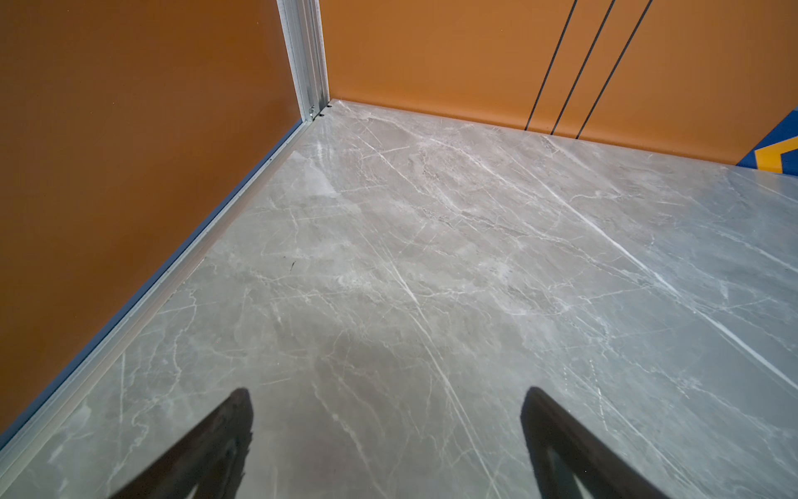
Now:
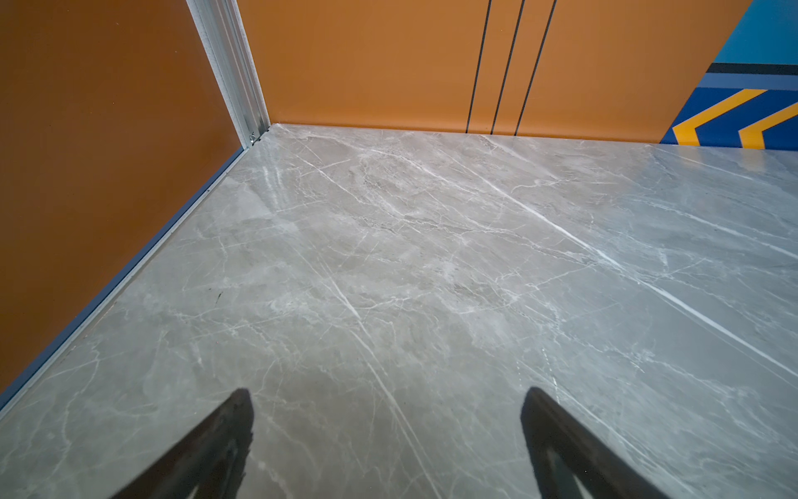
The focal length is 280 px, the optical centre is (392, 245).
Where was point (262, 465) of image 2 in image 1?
[335, 417]
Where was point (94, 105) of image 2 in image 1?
[191, 73]
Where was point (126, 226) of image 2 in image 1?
[206, 186]
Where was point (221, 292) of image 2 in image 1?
[294, 261]
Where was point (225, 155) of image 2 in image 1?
[286, 126]
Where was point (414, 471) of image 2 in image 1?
[465, 446]
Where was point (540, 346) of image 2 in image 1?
[587, 357]
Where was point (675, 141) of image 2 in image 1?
[754, 165]
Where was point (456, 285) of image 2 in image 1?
[510, 286]
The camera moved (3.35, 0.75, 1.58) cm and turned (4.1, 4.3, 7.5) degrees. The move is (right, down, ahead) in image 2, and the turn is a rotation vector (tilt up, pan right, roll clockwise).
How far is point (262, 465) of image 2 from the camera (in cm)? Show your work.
Match in image 1: (335, 417)
Lens distortion: small, but non-square pixels can throw off triangulation
Depth ≈ 14.2 cm
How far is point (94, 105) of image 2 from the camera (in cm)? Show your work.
Match in image 1: (191, 73)
Lens distortion: small, but non-square pixels can throw off triangulation
Depth ≈ 25.0 cm
